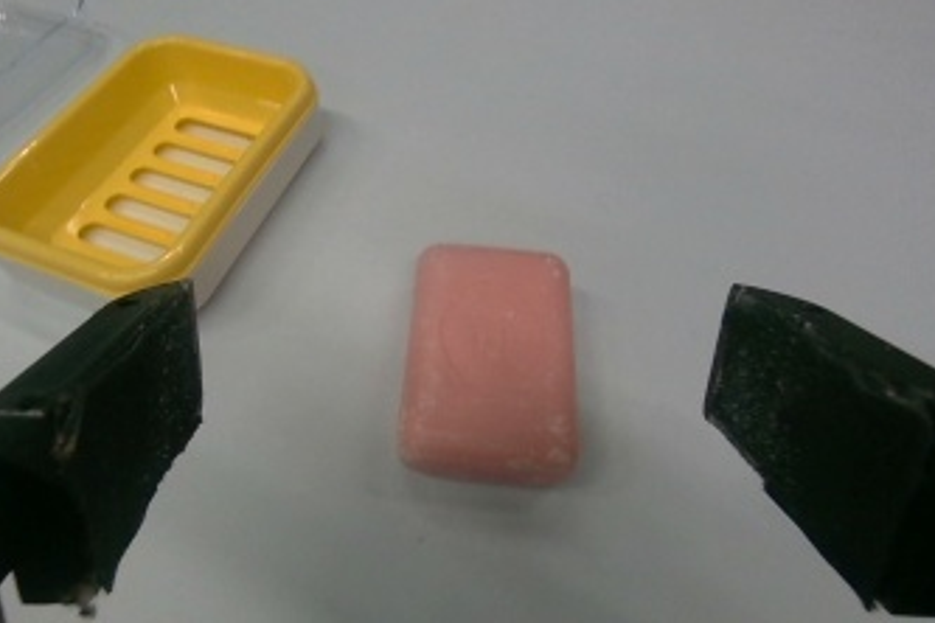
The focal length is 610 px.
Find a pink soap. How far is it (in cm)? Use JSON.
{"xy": [492, 360], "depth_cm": 18.5}
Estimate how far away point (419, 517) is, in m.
0.189
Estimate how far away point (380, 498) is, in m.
0.192
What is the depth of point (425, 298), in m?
0.202
